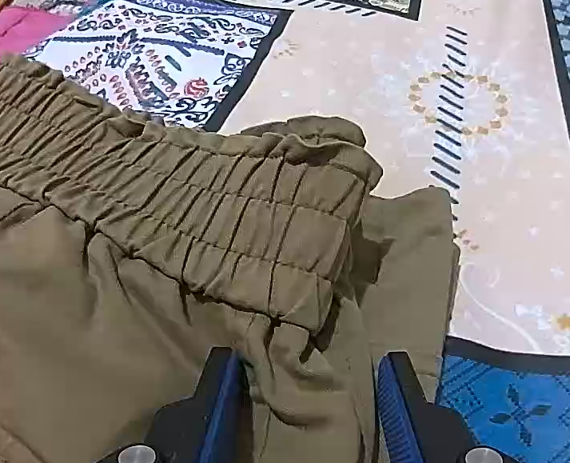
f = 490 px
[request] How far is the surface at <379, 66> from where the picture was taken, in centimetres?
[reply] 25.9 cm.
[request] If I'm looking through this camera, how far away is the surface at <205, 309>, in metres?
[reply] 0.131 m.
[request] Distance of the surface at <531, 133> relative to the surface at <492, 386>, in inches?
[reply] 5.4 in.
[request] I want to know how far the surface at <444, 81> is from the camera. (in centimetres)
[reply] 25.2 cm.
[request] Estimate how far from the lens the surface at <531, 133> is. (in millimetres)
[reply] 219 mm.
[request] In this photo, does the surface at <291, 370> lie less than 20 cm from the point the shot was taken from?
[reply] Yes.
